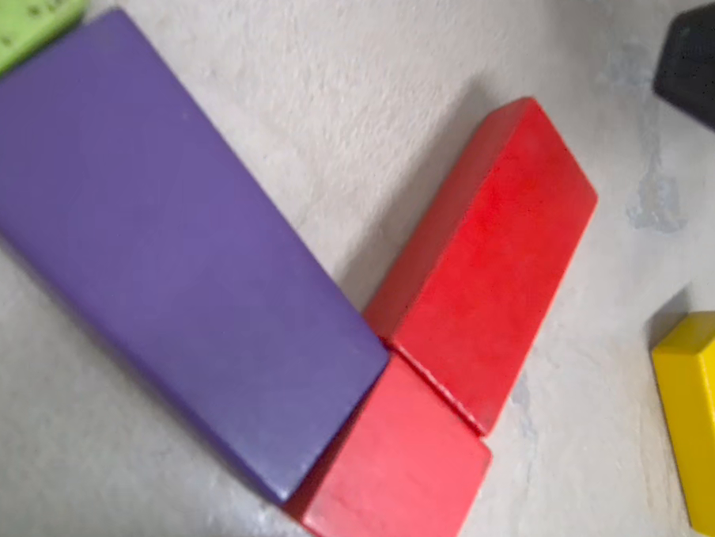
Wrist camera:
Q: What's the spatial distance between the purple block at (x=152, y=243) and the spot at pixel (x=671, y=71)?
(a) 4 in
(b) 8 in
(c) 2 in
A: (a)
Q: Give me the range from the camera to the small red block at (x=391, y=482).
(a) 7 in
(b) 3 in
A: (b)
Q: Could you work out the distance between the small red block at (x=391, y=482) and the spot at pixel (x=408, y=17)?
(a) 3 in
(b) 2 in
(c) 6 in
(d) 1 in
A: (a)
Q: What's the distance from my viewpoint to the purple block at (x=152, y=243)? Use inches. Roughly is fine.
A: 3 in
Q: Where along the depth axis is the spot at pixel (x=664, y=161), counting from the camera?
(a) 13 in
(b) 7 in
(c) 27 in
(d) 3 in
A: (b)
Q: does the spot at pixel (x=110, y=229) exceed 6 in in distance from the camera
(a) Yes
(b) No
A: (b)
